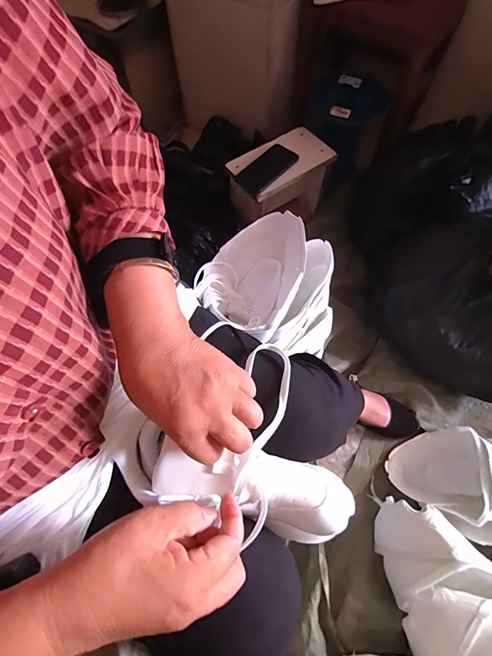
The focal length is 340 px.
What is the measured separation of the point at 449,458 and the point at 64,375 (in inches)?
30.74

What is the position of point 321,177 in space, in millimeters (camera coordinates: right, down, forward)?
(203, -406, 926)

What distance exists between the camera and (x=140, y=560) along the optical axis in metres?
0.222

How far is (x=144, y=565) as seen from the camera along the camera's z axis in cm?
22.0

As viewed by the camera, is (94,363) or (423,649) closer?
(94,363)

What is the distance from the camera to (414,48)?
31.29 inches

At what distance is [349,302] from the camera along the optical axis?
0.885m

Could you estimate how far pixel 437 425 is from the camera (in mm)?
770

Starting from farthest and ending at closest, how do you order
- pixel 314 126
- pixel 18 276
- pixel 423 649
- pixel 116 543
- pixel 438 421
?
pixel 314 126 > pixel 438 421 > pixel 423 649 > pixel 116 543 > pixel 18 276

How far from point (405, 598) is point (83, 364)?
730mm

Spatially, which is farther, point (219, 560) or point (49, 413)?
point (49, 413)

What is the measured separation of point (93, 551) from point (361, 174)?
37.16 inches

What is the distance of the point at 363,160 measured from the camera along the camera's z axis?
0.872m

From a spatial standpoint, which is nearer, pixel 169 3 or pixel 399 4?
pixel 399 4

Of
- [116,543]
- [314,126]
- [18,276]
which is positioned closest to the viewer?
[18,276]

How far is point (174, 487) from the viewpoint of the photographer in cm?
32.1

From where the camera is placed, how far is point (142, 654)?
24.57 inches

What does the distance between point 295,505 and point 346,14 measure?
3.548ft

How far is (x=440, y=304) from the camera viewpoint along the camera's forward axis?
2.363 ft

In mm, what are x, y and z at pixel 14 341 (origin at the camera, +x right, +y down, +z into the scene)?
(-135, 8, 201)

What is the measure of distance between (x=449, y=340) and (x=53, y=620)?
771mm

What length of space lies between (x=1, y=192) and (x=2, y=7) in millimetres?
98

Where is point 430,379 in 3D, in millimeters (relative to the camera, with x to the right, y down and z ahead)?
(443, 123, 824)
